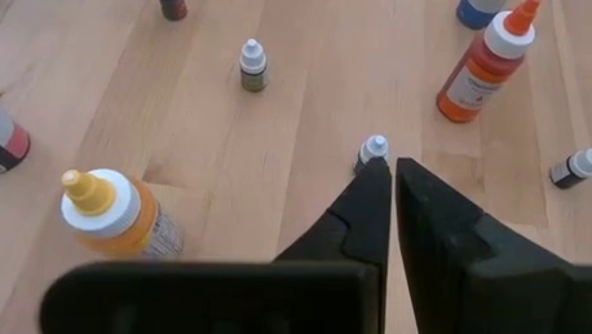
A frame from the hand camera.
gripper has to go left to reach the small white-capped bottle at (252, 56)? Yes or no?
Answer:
yes
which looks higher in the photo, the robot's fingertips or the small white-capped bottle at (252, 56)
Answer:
the small white-capped bottle at (252, 56)
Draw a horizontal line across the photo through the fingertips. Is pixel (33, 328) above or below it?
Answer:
below
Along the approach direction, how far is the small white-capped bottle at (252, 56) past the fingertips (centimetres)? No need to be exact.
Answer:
19 centimetres
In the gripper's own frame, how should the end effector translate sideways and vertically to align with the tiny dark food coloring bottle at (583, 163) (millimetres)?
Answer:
153 millimetres to the right, 77 millimetres down
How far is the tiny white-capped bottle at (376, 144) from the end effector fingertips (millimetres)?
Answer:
155 millimetres
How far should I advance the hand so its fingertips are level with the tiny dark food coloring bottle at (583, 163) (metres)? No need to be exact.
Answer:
0.16 metres
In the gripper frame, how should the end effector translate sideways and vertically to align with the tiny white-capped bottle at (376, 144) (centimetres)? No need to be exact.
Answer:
1 centimetre to the right, 5 centimetres down
